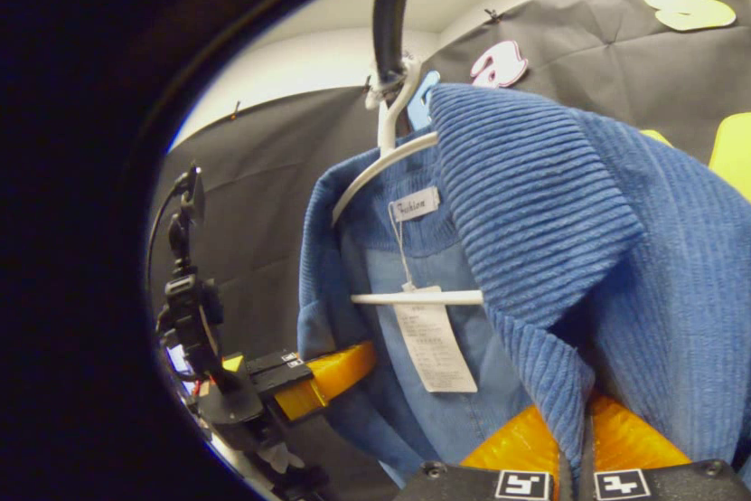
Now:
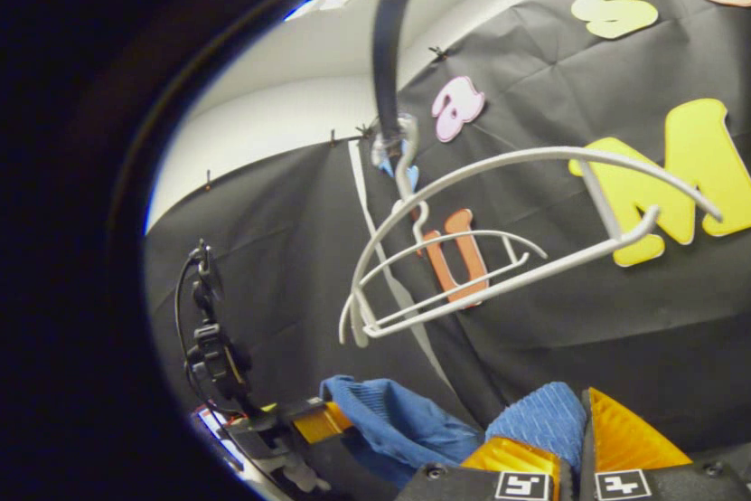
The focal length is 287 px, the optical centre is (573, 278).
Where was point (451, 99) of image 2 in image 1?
[493, 61]
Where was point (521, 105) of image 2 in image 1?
[565, 79]
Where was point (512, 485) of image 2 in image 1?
on the gripper
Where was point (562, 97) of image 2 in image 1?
[611, 78]
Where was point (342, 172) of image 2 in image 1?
[367, 117]
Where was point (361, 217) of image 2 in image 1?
hidden
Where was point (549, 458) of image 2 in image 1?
on the gripper
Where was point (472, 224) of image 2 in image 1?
hidden
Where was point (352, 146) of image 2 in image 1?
hidden
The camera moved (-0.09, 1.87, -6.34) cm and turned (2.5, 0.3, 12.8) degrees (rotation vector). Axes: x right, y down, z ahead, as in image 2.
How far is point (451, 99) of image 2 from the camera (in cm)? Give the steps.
Same point in image 1: (493, 61)
Lens distortion: too large to triangulate
Depth by eye ≈ 65.3 cm
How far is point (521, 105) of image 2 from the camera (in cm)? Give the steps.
Same point in image 1: (565, 79)
Lens distortion: too large to triangulate
Depth by eye ≈ 58.7 cm
